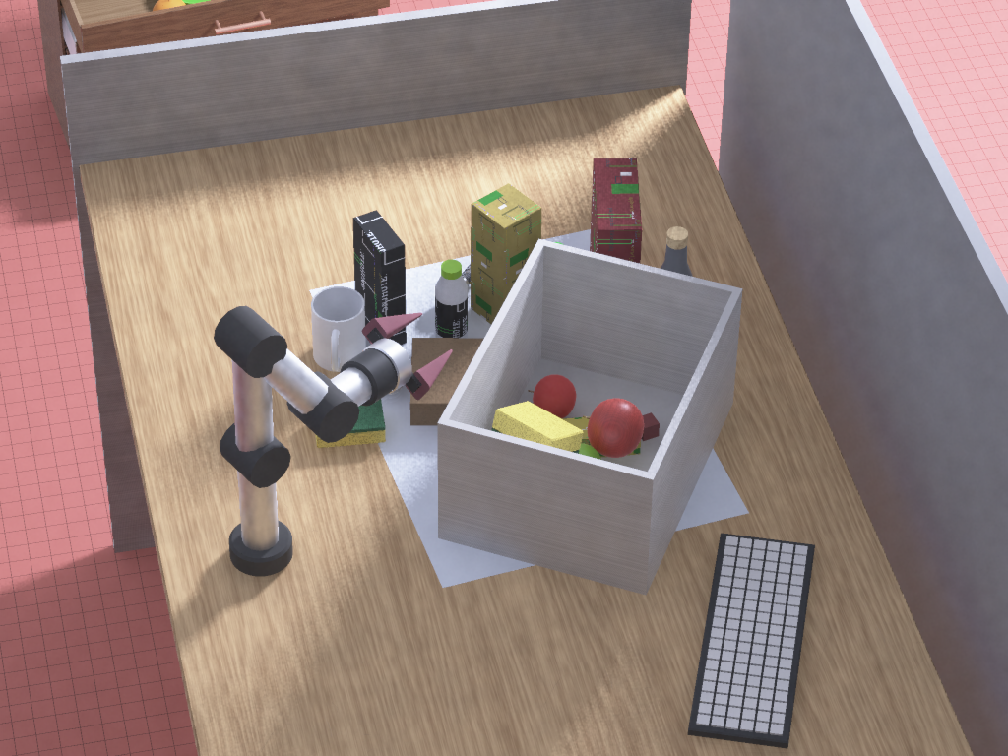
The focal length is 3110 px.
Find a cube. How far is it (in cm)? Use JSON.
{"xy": [650, 427], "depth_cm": 438.7}
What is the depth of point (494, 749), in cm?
398.9
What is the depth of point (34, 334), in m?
5.85
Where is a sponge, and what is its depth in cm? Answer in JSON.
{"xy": [536, 426], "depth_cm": 416.0}
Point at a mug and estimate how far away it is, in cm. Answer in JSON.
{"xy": [337, 327], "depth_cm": 444.2}
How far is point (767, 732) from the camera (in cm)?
399.2
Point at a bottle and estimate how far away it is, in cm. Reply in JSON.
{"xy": [451, 301], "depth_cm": 448.4}
